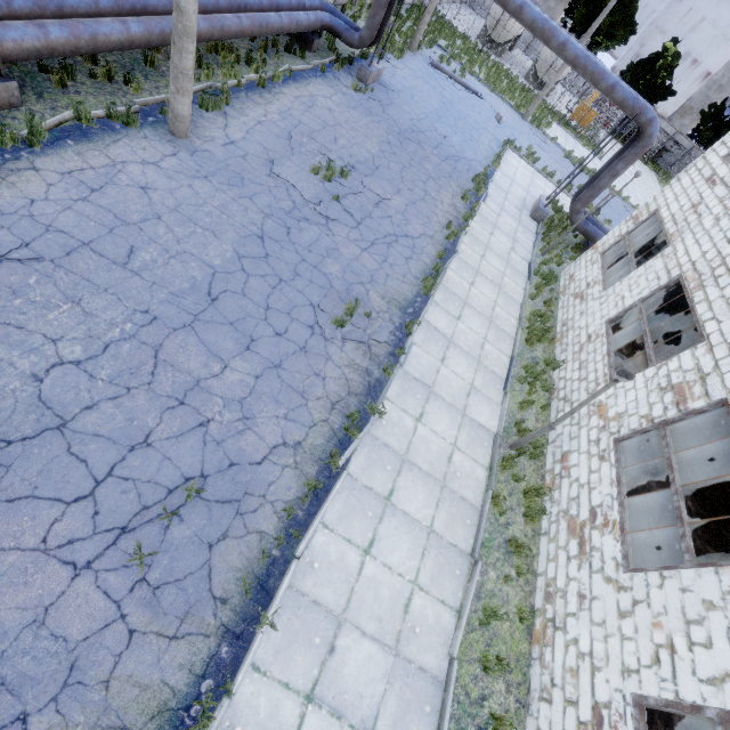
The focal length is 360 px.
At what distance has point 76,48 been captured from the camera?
25.9 ft

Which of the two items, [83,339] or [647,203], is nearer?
[83,339]

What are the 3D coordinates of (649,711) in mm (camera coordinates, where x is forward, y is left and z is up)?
(6621, -5162, -6280)

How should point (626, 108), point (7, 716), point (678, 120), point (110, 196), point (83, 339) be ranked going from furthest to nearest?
point (678, 120) > point (626, 108) > point (110, 196) > point (83, 339) > point (7, 716)

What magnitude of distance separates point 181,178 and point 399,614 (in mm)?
10199

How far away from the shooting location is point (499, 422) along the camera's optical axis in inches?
364

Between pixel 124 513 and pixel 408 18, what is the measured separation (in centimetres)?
3535

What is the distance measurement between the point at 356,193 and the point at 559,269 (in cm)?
990

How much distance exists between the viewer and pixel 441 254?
11.9 metres

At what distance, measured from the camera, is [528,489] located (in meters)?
8.28

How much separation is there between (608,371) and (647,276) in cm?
336

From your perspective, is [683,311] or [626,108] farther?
[683,311]

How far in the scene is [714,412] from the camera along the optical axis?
6688mm

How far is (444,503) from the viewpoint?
24.2ft

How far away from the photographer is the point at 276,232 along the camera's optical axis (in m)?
9.20

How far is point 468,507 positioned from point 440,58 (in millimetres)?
29508

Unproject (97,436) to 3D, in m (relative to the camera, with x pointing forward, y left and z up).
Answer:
(5.34, 3.91, -1.04)

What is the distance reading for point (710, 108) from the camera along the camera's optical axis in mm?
44250

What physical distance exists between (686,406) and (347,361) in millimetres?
6668

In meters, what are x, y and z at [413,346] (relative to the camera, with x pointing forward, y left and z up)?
(9.31, -1.24, 0.48)

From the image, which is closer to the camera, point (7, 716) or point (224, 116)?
point (7, 716)

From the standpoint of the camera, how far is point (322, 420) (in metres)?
7.10

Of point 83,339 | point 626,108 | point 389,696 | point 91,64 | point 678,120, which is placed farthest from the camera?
point 678,120
